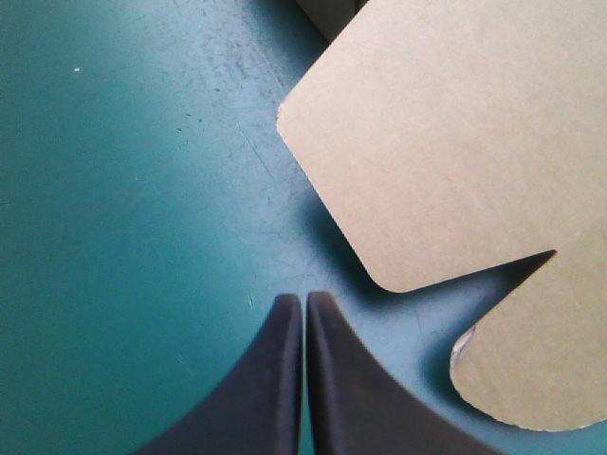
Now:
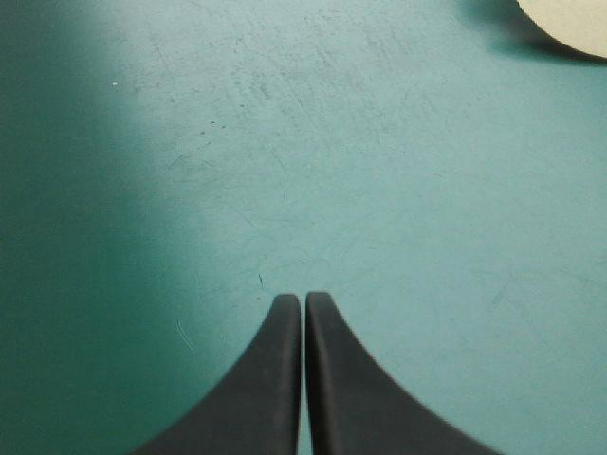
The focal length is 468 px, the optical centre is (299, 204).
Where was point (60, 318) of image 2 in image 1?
[67, 351]
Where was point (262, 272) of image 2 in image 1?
[252, 292]
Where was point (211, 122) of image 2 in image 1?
[187, 115]
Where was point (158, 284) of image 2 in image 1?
[154, 311]
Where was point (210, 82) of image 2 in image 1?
[180, 60]
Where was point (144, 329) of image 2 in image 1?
[147, 358]
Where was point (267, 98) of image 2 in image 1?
[244, 77]
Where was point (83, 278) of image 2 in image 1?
[82, 308]
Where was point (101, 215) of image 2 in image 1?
[87, 237]
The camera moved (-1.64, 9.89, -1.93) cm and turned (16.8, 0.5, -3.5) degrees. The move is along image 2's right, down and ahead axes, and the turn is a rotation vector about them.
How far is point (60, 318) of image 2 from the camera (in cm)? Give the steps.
In image 1: (67, 351)
Lens distortion: small
With the camera's turn undone = (67, 351) rotated by (-16.8, -0.5, 3.5) degrees = (12, 505)
Disparity in y = 505 - 318 = 187 px
Pixels from centre = 505 - 204 = 301 px
Depth = (focal length * move down - pixels from centre * move ahead) / disparity = (468 * 9.89 - 301 * (-1.93)) / 187 = (4628.52 - (-580.93)) / 187 = 5209.45 / 187 = 27.9 cm
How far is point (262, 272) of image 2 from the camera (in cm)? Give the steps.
In image 1: (252, 292)
Lens distortion: small
With the camera's turn undone = (252, 292) rotated by (-16.8, -0.5, 3.5) degrees = (232, 443)
Disparity in y = 443 - 272 = 171 px
Pixels from centre = 443 - 204 = 239 px
Depth = (focal length * move down - pixels from centre * move ahead) / disparity = (468 * 9.89 - 239 * (-1.93)) / 171 = (4628.52 - (-461.27)) / 171 = 5089.79 / 171 = 29.8 cm
